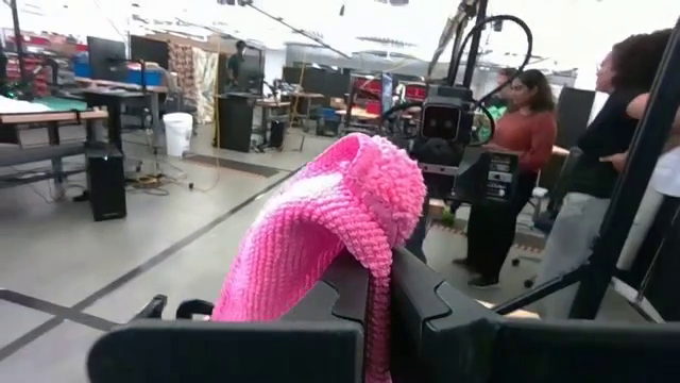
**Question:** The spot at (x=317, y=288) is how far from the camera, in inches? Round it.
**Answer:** 3 inches

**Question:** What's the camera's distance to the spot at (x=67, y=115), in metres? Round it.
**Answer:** 3.06 metres

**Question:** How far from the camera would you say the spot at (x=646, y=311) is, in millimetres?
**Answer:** 2630 millimetres

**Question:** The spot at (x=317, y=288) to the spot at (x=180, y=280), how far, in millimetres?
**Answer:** 2628 millimetres

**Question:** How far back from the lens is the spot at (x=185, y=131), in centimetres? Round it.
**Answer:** 532 centimetres

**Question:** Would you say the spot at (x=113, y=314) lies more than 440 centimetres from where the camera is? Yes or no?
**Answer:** no

